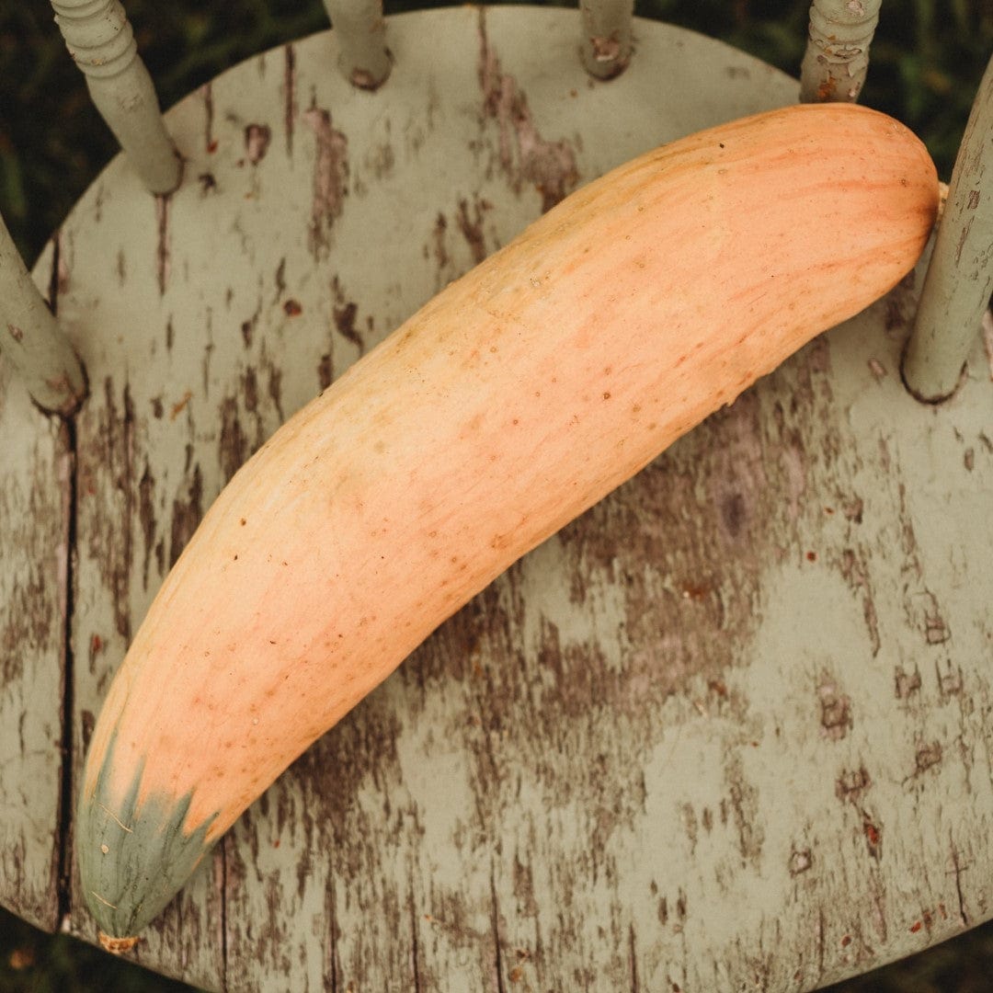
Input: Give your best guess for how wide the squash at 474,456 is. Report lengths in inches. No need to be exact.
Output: 4
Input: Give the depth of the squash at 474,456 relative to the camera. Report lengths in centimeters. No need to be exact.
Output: 67
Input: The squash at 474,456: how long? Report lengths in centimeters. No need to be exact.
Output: 42
